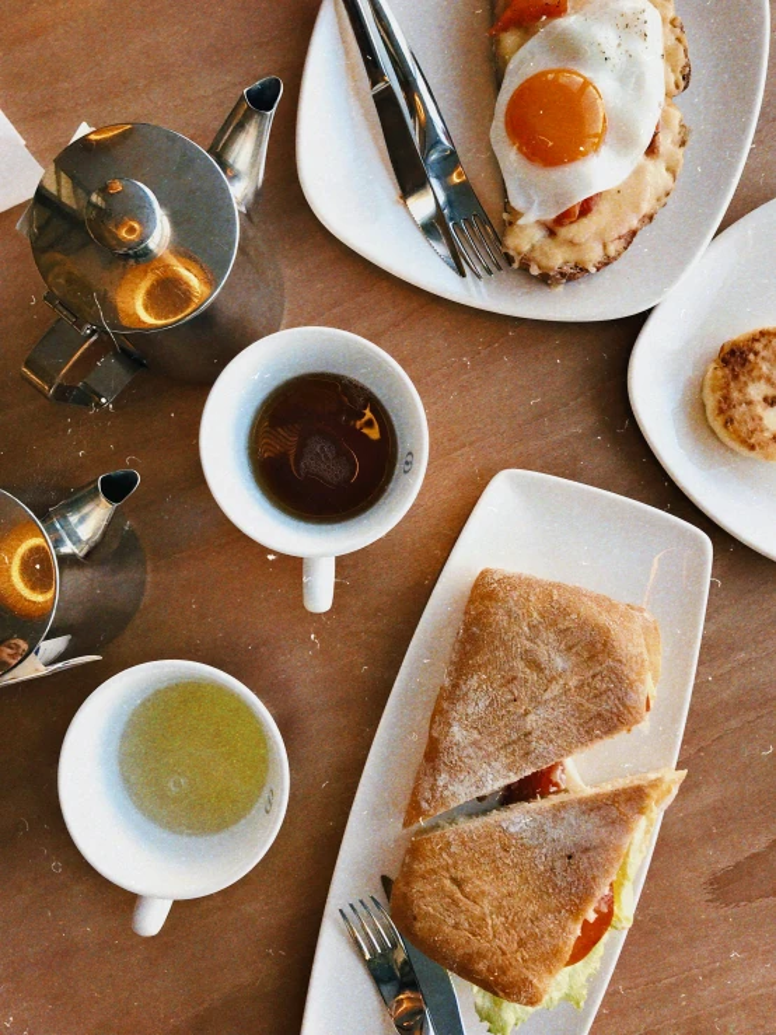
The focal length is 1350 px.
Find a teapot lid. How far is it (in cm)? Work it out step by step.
Location: (133, 228)
Edge pixels: (74, 142), (192, 315)
Span in the image = sqrt((192 - 74)**2 + (315 - 142)**2) = 209 px
Physical span ~ 7.6 cm
Depth = focal length * physical span / span in the image = 1350 * 7.6 / 209 = 49.1 cm
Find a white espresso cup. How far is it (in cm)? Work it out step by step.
Location: (238, 427)
Edge pixels: (300, 329), (320, 609)
Span in the image = sqrt((320 - 300)**2 + (609 - 329)**2) = 281 px
Physical span ~ 11.2 cm
Depth = focal length * physical span / span in the image = 1350 * 11.2 / 281 = 53.8 cm
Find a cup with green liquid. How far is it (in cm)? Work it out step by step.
Location: (171, 782)
Edge pixels: (154, 933), (182, 661)
Span in the image = sqrt((182 - 154)**2 + (933 - 661)**2) = 273 px
Physical span ~ 11.4 cm
Depth = focal length * physical span / span in the image = 1350 * 11.4 / 273 = 56.4 cm
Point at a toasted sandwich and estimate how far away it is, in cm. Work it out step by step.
Location: (531, 686)
Edge pixels: (405, 815), (632, 605)
Span in the image = sqrt((632 - 405)**2 + (815 - 605)**2) = 309 px
Physical span ~ 12.7 cm
Depth = focal length * physical span / span in the image = 1350 * 12.7 / 309 = 55.5 cm
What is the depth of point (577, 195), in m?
0.564
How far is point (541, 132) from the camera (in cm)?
55.8
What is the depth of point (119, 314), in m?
0.493
